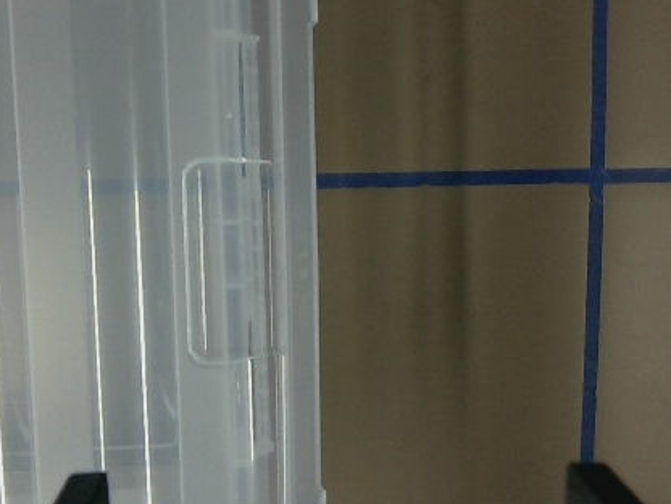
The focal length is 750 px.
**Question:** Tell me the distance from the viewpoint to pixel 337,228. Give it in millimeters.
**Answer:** The depth is 497 millimeters.

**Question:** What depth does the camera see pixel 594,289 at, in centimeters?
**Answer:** 52.5 centimeters, roughly.

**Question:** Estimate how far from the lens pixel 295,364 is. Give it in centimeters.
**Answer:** I'd say 34.4 centimeters.

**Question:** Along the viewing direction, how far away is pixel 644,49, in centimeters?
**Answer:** Around 50.3 centimeters.

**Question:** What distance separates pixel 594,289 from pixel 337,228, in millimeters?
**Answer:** My estimate is 180 millimeters.

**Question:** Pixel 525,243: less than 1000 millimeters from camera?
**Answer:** Yep

